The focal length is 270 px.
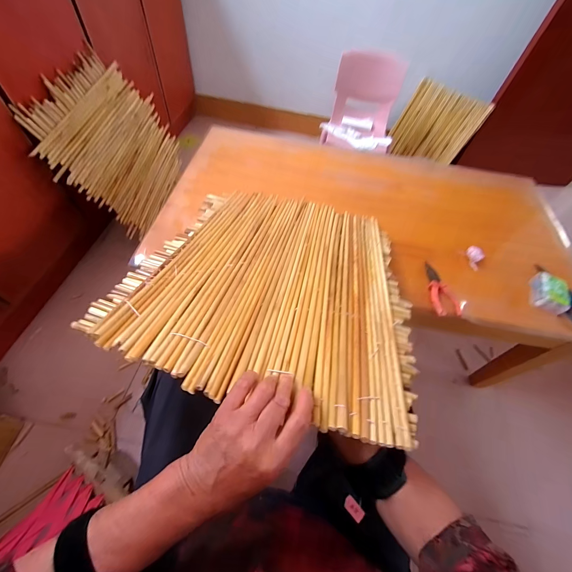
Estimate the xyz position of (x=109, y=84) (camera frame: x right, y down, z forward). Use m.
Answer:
(-0.589, -0.673, 0.902)

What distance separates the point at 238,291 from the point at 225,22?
64.58 inches

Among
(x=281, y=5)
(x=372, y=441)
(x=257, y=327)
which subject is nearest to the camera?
(x=372, y=441)

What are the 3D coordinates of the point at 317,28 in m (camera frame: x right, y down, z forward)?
(0.161, -1.306, 1.374)

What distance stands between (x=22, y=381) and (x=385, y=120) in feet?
5.442

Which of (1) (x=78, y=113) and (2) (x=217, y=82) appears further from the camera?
(2) (x=217, y=82)

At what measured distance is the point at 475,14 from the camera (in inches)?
46.50

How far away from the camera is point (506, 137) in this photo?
4.264 feet

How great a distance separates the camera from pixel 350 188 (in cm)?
76.9

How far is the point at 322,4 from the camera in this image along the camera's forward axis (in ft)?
4.300

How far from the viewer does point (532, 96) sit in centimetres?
114.4

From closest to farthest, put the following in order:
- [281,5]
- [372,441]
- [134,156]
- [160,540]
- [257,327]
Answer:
[160,540]
[372,441]
[257,327]
[134,156]
[281,5]

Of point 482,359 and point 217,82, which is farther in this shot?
point 217,82

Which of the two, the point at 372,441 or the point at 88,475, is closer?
the point at 372,441

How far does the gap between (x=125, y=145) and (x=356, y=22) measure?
1.272 metres

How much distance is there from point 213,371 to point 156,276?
195mm

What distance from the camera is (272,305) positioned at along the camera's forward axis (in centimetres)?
39.9

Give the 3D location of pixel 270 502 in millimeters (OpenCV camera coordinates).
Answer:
(-21, 304, 384)

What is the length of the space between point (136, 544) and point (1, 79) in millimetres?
1006

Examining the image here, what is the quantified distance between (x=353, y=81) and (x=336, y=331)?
1.262 m

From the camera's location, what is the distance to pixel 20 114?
69.8 centimetres

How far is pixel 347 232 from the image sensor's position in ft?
1.985

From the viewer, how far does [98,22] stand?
861mm
